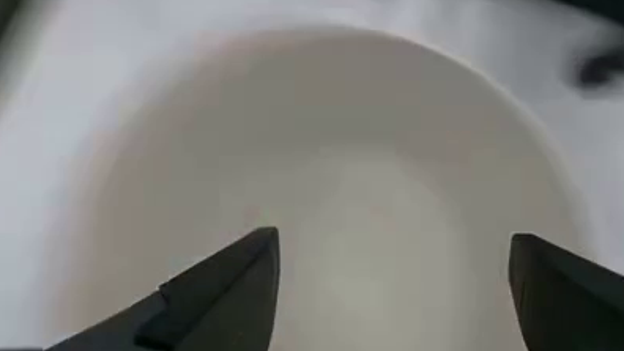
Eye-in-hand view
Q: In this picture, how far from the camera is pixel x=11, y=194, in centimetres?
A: About 23.6 cm from the camera.
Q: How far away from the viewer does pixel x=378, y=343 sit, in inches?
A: About 9.3 in from the camera.
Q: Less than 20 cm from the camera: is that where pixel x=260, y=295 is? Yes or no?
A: yes
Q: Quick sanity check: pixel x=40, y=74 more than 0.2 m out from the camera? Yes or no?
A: yes
